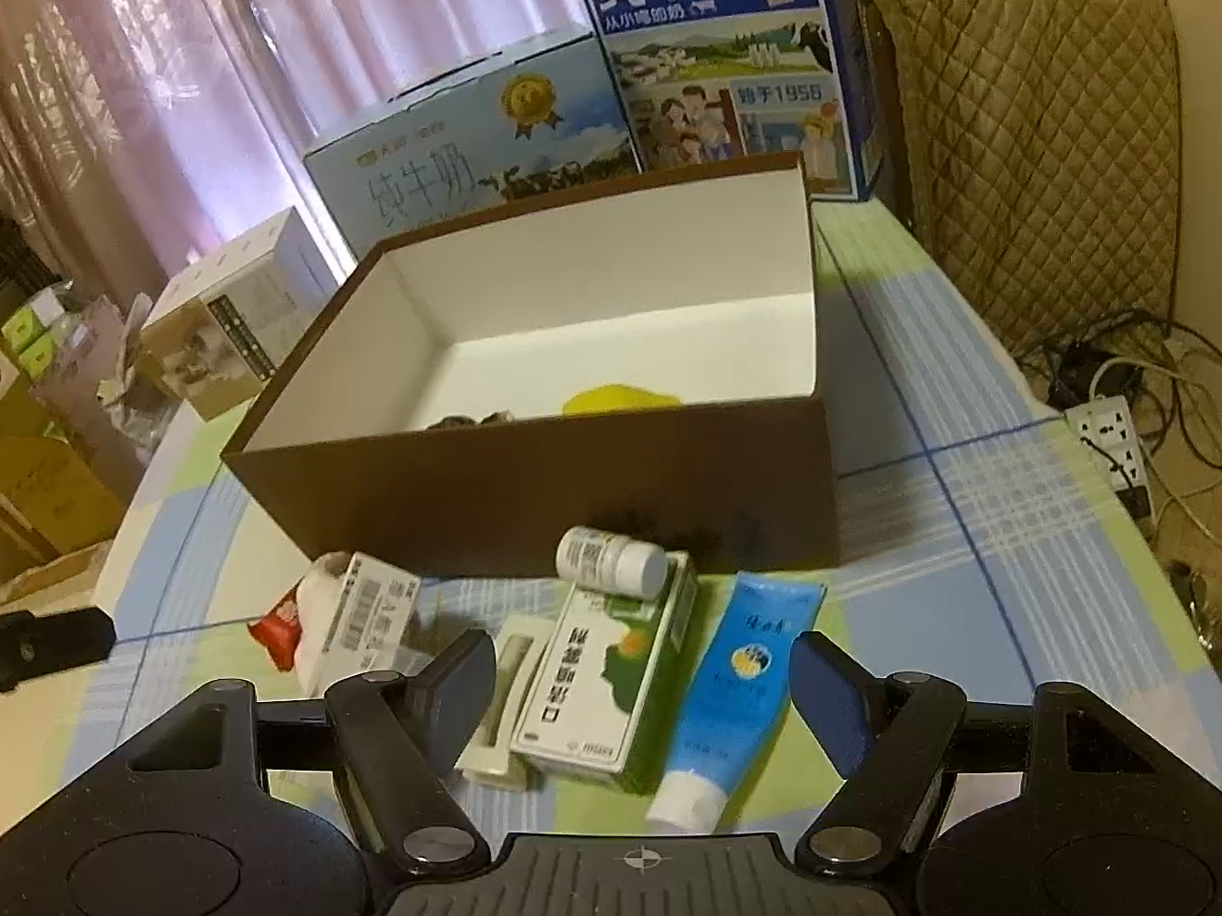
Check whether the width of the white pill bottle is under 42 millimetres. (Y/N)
Y

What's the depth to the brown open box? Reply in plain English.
From the lens, the brown open box is about 314 millimetres away.

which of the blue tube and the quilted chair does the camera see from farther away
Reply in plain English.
Between the blue tube and the quilted chair, the greater distance from the camera belongs to the quilted chair.

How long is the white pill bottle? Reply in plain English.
The estimate for the length of the white pill bottle is 51 millimetres.

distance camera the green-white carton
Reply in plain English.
Measured from the camera, the green-white carton is 298 millimetres away.

